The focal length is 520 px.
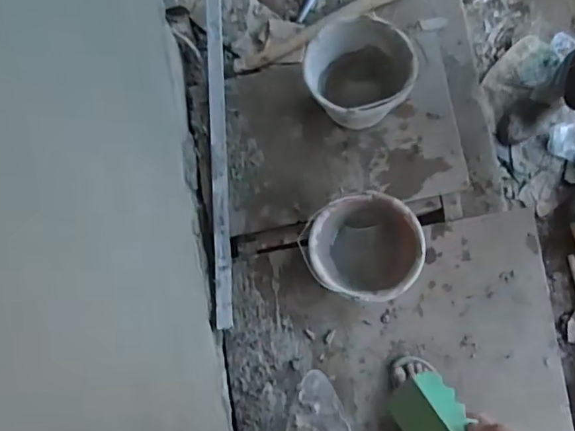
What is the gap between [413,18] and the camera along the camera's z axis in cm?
145.7

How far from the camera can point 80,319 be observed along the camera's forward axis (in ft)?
1.987

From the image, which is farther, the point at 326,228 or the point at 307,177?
the point at 307,177

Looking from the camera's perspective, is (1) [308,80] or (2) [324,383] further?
(1) [308,80]

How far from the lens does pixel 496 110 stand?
1.541 m

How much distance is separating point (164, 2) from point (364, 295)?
807 mm

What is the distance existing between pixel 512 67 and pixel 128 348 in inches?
53.73

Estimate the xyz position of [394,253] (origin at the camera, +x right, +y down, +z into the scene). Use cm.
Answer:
(24.2, 8.8, 114.0)

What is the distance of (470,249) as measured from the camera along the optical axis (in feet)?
3.922

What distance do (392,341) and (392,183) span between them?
38.4cm

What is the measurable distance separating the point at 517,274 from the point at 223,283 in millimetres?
700

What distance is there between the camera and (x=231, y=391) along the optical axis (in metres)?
1.222

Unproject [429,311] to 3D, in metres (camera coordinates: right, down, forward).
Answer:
(0.344, 0.233, 1.196)

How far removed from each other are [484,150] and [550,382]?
610 millimetres

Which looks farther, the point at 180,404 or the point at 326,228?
the point at 326,228

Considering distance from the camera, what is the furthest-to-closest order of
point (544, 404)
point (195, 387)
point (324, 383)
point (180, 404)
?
point (544, 404) → point (195, 387) → point (180, 404) → point (324, 383)

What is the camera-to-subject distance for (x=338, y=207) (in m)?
1.120

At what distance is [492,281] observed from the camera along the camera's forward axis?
1.176m

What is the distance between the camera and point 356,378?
1195 mm

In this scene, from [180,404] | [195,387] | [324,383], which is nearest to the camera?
[324,383]

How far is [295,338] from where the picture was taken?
4.055 feet

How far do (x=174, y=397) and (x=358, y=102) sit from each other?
0.816 meters

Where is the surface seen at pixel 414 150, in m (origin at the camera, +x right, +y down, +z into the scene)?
(0.312, -0.154, 1.257)
